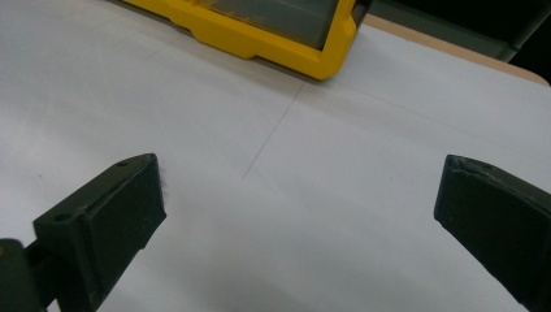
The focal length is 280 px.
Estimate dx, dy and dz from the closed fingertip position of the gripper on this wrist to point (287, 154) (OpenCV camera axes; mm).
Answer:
(0, -8, 71)

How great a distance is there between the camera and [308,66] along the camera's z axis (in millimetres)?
224

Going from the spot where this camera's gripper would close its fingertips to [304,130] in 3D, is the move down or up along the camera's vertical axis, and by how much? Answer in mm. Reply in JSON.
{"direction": "up", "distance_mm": 25}

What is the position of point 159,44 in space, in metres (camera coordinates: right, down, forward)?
(-0.098, -0.094, 0.238)

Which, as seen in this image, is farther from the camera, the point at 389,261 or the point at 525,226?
the point at 389,261

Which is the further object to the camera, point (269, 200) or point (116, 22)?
point (116, 22)

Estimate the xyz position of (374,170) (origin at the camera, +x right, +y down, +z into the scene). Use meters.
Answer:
(0.066, 0.010, 0.188)

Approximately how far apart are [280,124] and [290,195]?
6.0 centimetres

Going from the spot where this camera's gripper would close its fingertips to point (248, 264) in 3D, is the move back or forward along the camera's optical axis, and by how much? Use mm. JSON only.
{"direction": "forward", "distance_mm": 21}

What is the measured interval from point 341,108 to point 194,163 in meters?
0.12

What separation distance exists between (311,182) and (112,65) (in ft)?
0.56

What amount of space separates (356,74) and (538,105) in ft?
0.64

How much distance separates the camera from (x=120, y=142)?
166mm

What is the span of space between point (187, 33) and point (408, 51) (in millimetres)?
240

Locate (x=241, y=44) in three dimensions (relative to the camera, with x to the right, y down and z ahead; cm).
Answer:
(-2.8, -9.3, 23.5)

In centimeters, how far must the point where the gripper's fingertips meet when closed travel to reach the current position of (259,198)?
5.2

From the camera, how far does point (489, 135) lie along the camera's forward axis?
23.7 centimetres

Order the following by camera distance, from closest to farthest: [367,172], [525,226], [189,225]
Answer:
[525,226] < [189,225] < [367,172]

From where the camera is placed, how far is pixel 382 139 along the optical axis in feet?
0.69

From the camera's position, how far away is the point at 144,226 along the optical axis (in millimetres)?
76

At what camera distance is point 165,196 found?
14.8cm

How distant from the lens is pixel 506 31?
4.141 feet

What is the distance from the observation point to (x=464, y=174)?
7.5 cm

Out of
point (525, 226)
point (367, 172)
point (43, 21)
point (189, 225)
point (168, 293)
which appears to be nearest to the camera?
point (525, 226)

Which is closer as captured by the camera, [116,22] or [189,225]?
[189,225]

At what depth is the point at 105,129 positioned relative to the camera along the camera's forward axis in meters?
0.17

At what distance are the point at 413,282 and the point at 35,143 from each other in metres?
0.21
